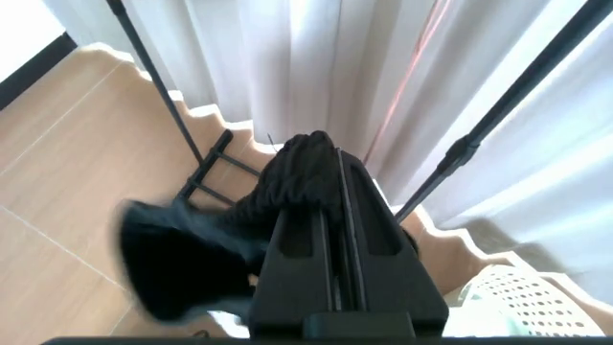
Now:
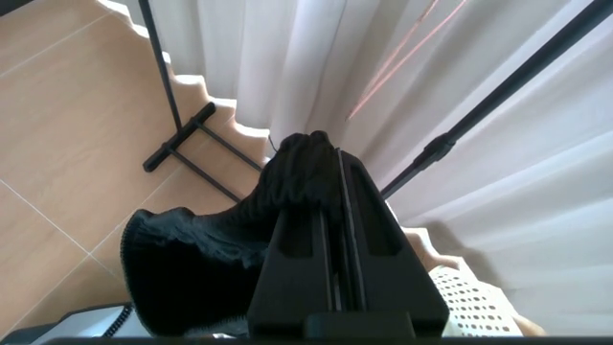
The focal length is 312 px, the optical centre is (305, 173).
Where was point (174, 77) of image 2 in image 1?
[188, 111]
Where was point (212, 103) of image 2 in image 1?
[228, 130]
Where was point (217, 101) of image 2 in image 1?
[234, 125]
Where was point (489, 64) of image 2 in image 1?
[505, 47]
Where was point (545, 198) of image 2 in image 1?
[599, 178]
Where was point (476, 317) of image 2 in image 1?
[542, 313]
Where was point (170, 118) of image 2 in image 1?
[190, 152]
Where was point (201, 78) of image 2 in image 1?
[215, 106]
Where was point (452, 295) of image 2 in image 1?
[510, 292]
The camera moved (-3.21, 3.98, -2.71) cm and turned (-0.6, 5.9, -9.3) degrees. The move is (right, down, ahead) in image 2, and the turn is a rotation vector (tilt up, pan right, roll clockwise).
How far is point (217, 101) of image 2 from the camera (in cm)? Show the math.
In image 1: (234, 125)
Lens distortion: small
Corrected for the turn = (234, 125) rotated by (0.6, -5.9, 9.3) degrees = (209, 106)
Shift in x = 209 − 217 = -8 px, too small to triangulate
Depth by eye ≈ 140.9 cm
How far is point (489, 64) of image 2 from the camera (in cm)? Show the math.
In image 1: (505, 47)
Lens distortion: small
Corrected for the turn = (505, 47) rotated by (0.6, -5.9, 9.3) degrees = (480, 81)
Shift in y = 81 − 64 = 17 px
Pixels from centre = 81 − 173 = -92 px
Depth = (focal length × move down − pixels from centre × move ahead) / shift = (312 × 3.98 − (-92) × (-2.71)) / 17 = (1241.76 − 249.32) / 17 = 992.44 / 17 = 58.4 cm
